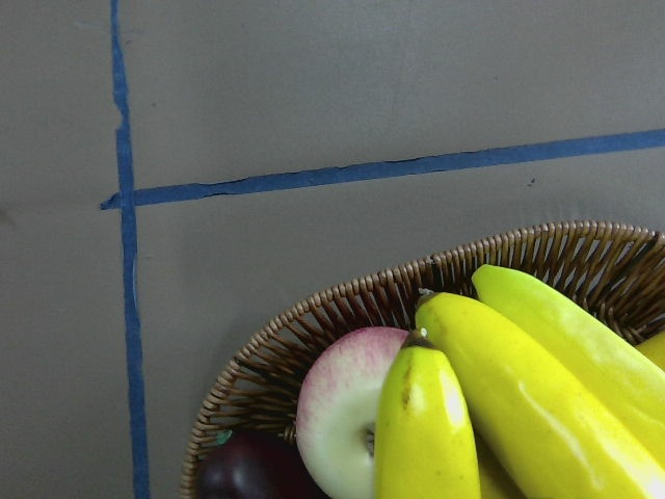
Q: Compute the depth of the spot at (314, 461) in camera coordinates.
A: 20 cm
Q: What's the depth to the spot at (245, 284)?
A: 29 cm
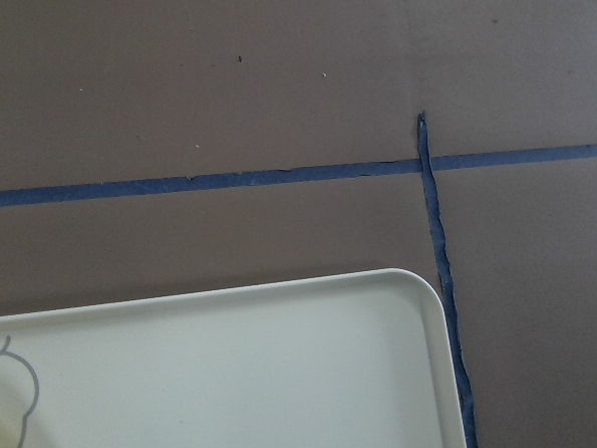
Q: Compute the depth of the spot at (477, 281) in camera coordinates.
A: 33 cm
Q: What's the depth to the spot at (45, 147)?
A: 29 cm
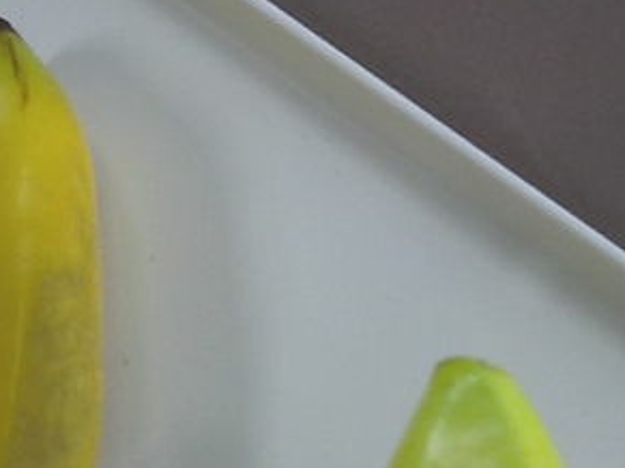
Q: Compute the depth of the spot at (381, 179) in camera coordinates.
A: 20 cm
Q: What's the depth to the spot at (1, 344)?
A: 18 cm
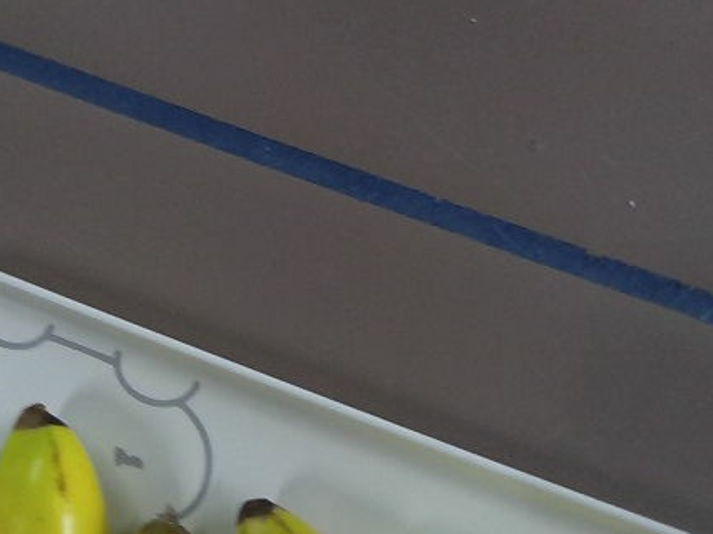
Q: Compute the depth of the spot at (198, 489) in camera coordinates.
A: 26 cm
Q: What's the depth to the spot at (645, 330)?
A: 27 cm
